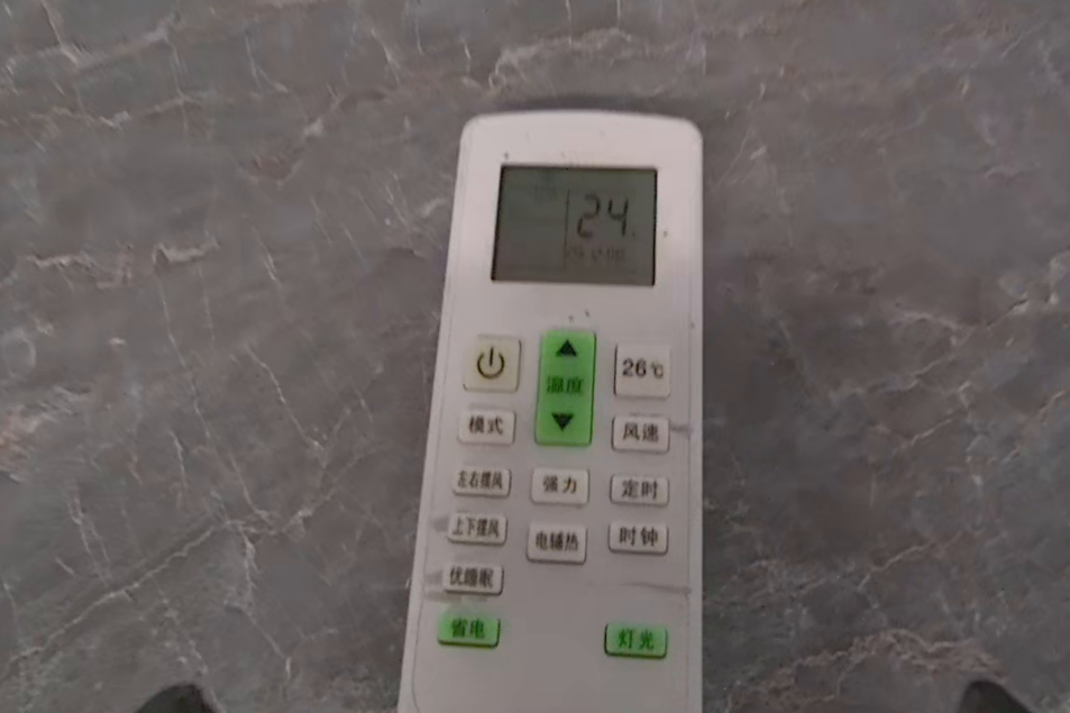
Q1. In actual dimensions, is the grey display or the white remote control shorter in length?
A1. grey display

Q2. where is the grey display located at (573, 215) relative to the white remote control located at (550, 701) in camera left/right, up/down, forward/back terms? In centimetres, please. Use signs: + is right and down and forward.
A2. (+0.4, -8.7, +2.9)

